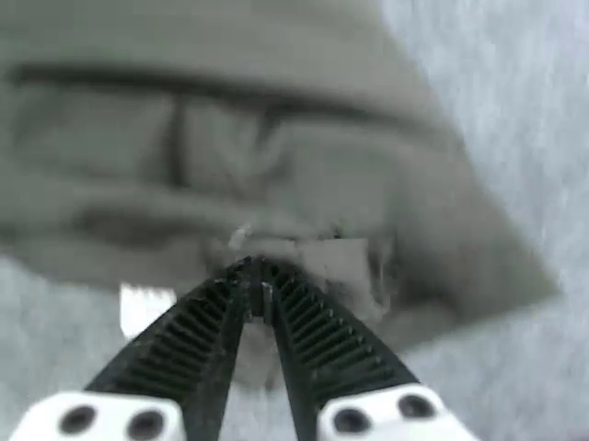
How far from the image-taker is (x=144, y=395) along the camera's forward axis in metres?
0.080

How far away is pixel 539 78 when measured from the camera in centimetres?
14.2

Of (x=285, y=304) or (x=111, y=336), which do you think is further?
(x=111, y=336)

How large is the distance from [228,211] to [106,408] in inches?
3.35

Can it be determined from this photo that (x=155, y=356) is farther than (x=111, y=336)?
No

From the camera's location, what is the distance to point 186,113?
140 millimetres

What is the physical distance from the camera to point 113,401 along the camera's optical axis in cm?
7.4

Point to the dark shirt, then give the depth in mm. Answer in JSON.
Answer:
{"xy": [275, 118], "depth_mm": 142}

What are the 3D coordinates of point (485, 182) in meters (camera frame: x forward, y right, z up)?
(0.157, 0.073, 0.012)

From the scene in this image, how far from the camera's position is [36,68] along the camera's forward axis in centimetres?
13.3

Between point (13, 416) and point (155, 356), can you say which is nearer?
point (155, 356)

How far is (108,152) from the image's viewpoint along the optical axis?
0.143 m

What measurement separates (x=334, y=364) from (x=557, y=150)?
0.121 m

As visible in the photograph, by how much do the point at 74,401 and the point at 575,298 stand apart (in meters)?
0.192

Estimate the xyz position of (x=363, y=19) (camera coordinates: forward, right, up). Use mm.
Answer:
(134, 24, 62)

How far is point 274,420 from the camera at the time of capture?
8.13 inches

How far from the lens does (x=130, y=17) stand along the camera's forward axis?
5.06 inches
